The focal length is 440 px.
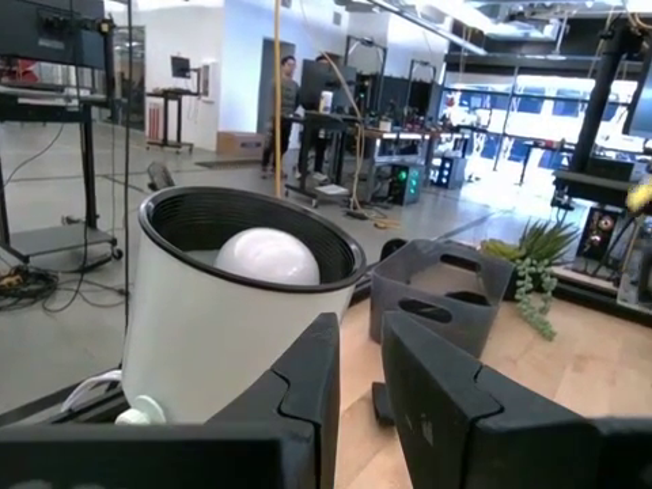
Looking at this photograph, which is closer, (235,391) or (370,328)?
(235,391)

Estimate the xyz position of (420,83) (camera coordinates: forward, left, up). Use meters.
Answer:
(5.213, -1.107, 1.896)

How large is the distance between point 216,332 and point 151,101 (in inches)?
251.74

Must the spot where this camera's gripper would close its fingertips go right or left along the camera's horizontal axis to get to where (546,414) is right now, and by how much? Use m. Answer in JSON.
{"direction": "right", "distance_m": 0.021}

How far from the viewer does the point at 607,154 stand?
1.248 m

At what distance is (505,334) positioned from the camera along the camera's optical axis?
0.557 m

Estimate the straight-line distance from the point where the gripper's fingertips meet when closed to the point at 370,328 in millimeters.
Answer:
400

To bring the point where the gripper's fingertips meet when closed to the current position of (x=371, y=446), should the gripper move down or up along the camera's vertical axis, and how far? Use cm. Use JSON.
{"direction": "down", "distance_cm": 13.8}

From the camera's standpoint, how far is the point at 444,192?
575.1 cm

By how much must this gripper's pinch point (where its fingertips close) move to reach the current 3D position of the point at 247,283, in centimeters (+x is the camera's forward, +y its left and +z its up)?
(5.4, 3.7, 0.6)

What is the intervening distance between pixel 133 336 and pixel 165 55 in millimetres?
6366

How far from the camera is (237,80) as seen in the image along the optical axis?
5947mm

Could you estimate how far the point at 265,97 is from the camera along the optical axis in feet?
20.417

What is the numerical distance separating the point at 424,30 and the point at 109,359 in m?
5.186

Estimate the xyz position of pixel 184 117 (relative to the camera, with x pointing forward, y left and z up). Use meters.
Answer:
(5.984, 1.949, 1.740)

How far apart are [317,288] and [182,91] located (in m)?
6.175

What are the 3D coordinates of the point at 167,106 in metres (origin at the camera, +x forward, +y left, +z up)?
(5.784, 2.103, 1.829)

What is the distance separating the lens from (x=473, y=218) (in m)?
4.828

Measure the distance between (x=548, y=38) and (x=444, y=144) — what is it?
161.2cm

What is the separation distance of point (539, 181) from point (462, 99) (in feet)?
4.448

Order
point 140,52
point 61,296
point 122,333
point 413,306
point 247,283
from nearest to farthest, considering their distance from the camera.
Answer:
1. point 247,283
2. point 413,306
3. point 122,333
4. point 61,296
5. point 140,52

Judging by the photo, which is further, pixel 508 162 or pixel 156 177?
pixel 508 162

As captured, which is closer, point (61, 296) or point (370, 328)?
point (370, 328)

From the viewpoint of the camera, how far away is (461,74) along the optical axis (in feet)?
17.861

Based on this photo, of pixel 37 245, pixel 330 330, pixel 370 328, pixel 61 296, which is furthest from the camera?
pixel 37 245

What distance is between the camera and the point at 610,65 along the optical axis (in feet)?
3.857

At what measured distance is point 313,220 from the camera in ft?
0.814
